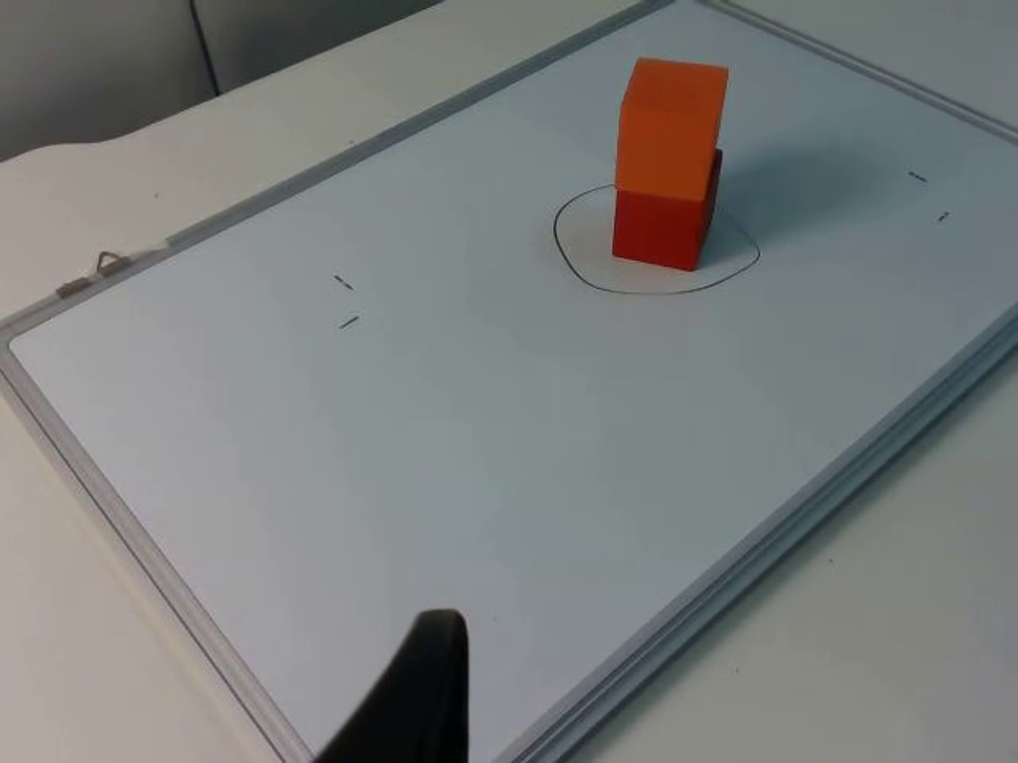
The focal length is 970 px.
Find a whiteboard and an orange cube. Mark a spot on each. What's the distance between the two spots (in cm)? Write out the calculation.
Whiteboard: at (361, 409), depth ≈ 50.3 cm
Orange cube: at (670, 123), depth ≈ 49.0 cm
Gap in the image plane ≈ 21.2 cm
Depth gap = 50.3 - 49.0 = 1.3 cm
Distance = sqrt(gap in the image plane^2 + depth gap^2) = sqrt(21.2^2 + 1.3^2) = 21.2 cm
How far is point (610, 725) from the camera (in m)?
0.393
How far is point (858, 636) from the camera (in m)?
0.415
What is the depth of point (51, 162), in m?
0.677
